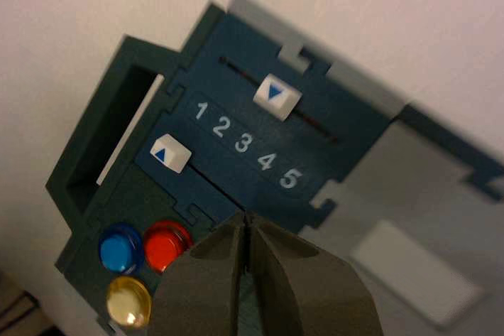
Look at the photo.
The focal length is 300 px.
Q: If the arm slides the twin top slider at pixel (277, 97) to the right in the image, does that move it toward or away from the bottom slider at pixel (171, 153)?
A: Away from.
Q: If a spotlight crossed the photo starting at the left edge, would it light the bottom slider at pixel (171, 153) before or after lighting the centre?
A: Before.
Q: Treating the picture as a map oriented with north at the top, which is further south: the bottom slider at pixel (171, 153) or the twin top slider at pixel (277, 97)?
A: The bottom slider.
